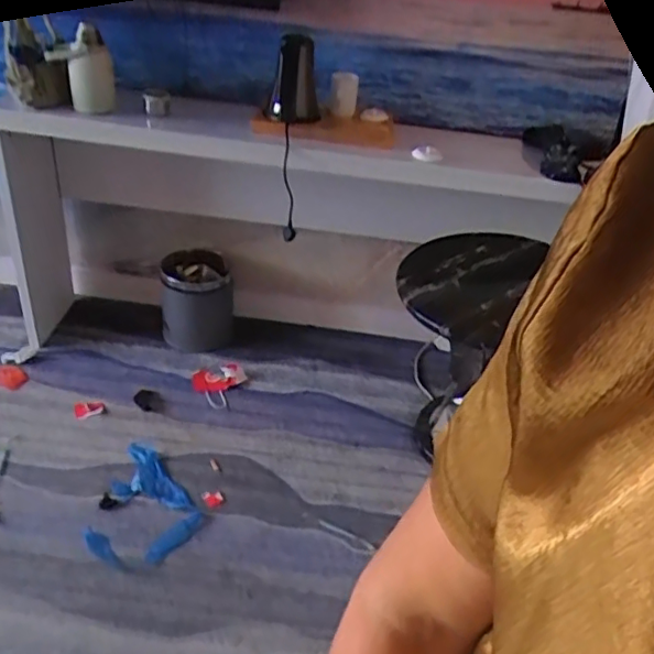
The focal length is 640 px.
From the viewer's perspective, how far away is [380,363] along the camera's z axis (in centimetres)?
215.0

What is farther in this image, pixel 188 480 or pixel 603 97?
pixel 603 97

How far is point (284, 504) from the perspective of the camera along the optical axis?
1593mm

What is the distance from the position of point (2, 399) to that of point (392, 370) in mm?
1177

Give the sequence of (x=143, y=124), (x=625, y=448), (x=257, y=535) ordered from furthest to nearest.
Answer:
(x=143, y=124) → (x=257, y=535) → (x=625, y=448)

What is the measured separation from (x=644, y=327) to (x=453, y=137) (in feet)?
5.55

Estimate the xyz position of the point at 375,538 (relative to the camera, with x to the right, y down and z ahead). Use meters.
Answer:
(0.116, 0.500, 1.499)

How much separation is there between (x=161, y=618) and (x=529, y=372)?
4.297ft

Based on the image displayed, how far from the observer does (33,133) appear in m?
1.60

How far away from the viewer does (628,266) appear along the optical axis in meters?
0.23

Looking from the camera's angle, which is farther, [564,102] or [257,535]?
[564,102]

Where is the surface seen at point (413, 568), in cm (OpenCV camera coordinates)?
(4.9, 13.6, 35.8)

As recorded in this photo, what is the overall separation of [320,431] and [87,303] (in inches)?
38.46

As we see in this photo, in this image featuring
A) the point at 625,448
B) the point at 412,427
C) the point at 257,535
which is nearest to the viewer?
the point at 625,448

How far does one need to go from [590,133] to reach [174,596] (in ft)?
5.35

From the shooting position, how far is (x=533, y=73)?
181.5 cm

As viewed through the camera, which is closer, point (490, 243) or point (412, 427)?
point (490, 243)

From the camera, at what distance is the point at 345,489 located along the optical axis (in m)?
1.65

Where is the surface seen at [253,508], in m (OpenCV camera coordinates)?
(-0.182, 0.450, 1.580)

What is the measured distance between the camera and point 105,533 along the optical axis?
1455 millimetres

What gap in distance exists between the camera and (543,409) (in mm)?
229

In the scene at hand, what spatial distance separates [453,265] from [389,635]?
4.257 ft

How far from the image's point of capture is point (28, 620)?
4.262 ft
